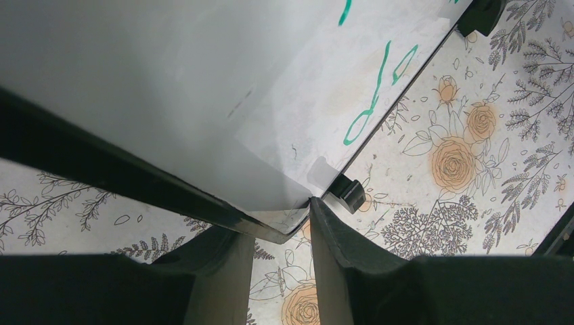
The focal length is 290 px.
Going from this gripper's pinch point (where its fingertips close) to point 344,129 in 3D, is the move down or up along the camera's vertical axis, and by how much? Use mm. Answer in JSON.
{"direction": "up", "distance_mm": 33}

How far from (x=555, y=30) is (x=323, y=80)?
0.923 feet

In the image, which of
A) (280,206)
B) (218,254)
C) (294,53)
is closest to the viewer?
(294,53)

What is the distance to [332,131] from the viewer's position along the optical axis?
106 millimetres

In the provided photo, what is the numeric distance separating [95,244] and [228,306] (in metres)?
0.122

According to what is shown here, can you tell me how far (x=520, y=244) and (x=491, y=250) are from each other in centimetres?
2.9

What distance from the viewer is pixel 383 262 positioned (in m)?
0.069

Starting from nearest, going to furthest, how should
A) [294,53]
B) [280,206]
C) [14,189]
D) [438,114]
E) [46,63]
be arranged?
[46,63]
[294,53]
[280,206]
[14,189]
[438,114]

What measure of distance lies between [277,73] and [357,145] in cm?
11.2

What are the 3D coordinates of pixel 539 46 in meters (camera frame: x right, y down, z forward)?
(0.204, -0.097, 0.234)

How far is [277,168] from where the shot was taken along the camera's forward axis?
0.085m

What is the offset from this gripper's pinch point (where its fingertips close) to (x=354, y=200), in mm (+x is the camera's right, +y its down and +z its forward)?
(39, 1, 15)

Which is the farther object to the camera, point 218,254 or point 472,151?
point 472,151

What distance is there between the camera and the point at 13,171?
149mm

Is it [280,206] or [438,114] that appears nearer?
[280,206]

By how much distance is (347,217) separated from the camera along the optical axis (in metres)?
0.195

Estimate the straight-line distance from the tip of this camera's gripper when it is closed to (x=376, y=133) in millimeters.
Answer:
90

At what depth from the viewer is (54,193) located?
15.3 centimetres

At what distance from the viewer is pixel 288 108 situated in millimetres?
68

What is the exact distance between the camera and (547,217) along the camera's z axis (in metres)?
0.239

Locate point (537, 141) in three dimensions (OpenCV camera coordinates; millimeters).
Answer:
(204, -20, 235)

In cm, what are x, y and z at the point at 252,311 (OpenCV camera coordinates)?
(-2.2, 9.1, 18.0)

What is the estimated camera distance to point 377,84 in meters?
0.119

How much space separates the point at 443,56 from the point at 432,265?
0.222 metres

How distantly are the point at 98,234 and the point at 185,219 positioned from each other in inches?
1.83

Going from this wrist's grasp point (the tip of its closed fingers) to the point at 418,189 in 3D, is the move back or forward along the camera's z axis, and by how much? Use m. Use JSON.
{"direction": "forward", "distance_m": 0.059}

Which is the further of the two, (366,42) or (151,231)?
(151,231)
